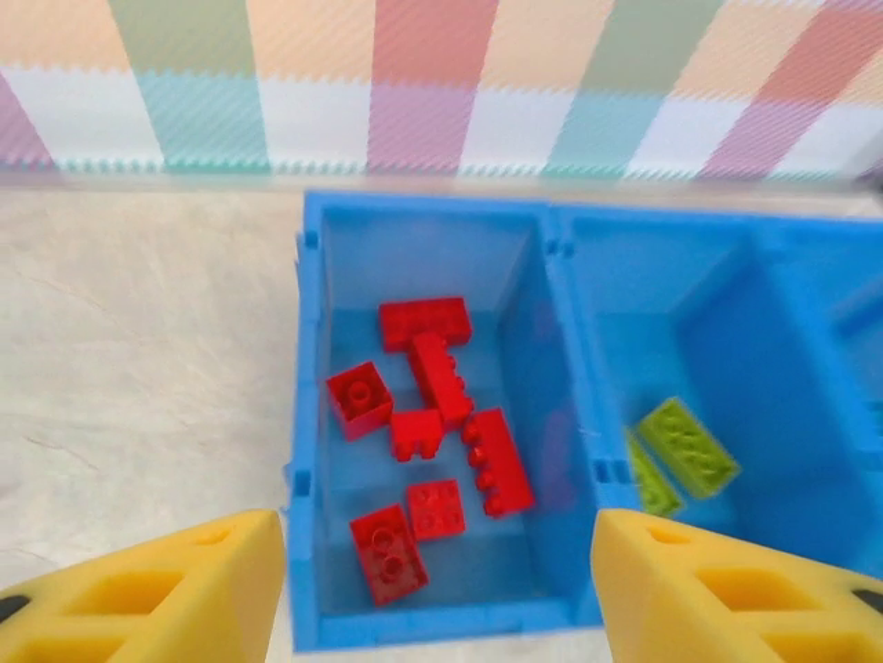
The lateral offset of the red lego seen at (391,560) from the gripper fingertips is 0.025 metres to the left.
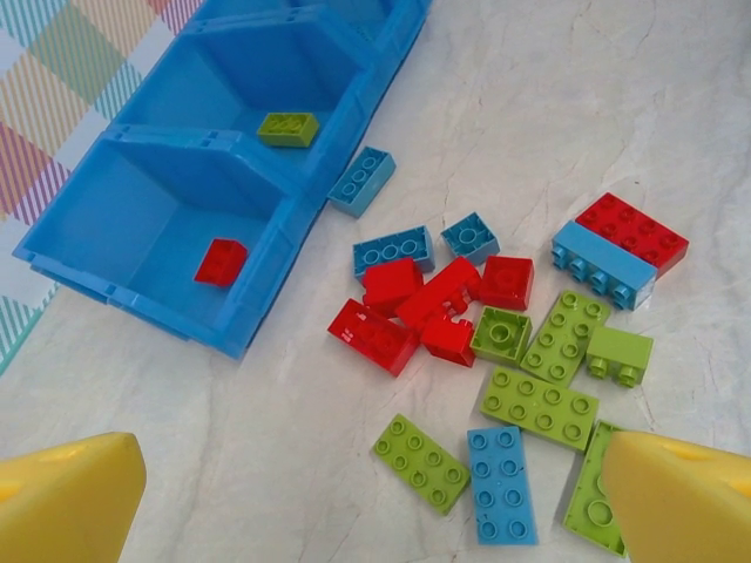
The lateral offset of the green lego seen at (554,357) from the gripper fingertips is 0.119 metres to the right.
